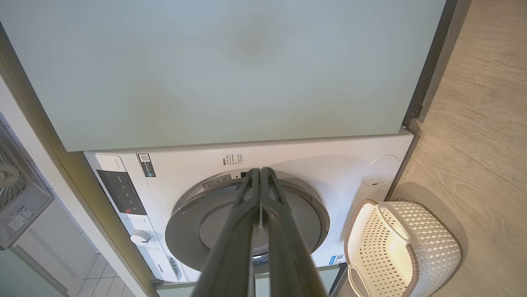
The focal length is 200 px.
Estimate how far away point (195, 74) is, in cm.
36.8
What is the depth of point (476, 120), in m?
0.385
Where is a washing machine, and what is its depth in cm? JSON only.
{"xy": [171, 186], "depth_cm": 49.3}
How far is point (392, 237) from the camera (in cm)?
62.5
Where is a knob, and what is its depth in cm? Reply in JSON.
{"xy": [140, 237], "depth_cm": 58.0}
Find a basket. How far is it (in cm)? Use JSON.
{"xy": [425, 251], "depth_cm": 39.3}
